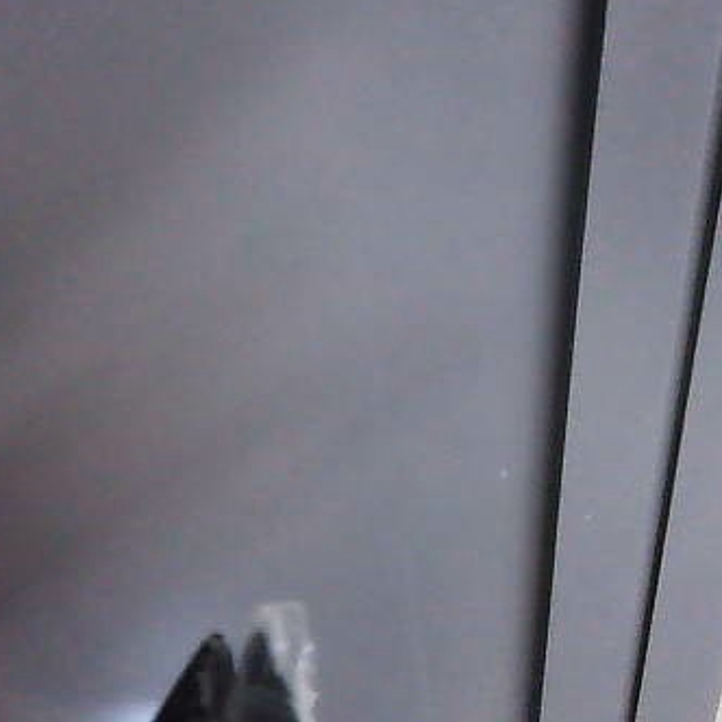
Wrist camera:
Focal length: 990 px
How far does the arm still need to advance before the fingertips are even with the vertical frame post seen at (681,275)? (in cm) Answer: About 16 cm.
Is the vertical frame post seen at (681,275) on the gripper's right or left side? Answer: Right.
